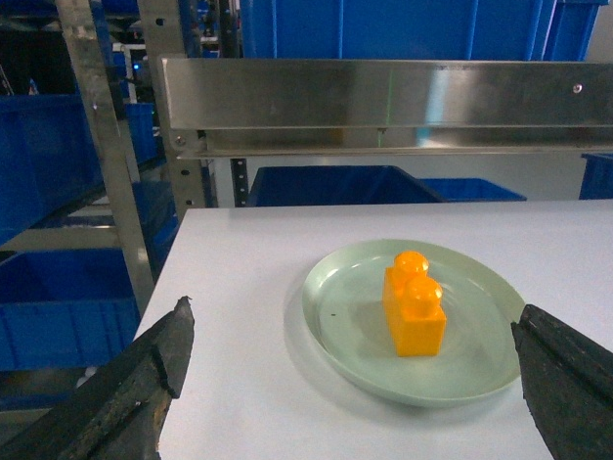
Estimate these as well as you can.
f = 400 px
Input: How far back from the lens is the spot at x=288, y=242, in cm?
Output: It's 41.8 cm away.
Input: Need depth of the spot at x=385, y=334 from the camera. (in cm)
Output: 29.8 cm from the camera.
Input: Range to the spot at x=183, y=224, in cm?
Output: It's 45.0 cm away.
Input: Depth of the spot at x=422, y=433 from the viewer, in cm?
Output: Around 23.6 cm.
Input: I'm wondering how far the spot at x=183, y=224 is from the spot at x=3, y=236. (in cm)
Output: I get 30.0 cm.
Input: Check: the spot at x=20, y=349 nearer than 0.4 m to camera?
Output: No
